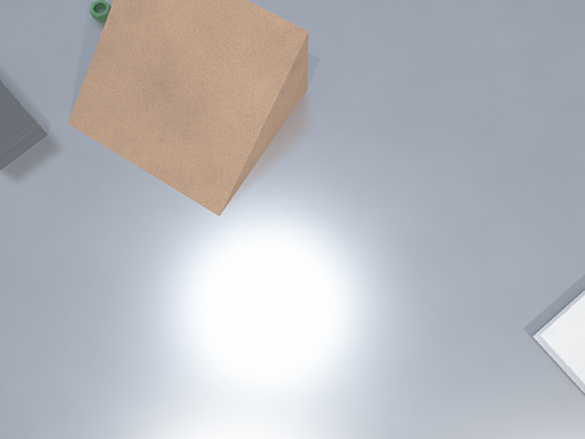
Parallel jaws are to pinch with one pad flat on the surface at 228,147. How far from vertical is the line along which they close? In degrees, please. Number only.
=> 31
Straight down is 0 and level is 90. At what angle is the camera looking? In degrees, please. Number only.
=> 17
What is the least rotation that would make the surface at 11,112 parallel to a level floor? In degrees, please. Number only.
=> 0
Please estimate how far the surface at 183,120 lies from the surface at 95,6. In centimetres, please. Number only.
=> 12
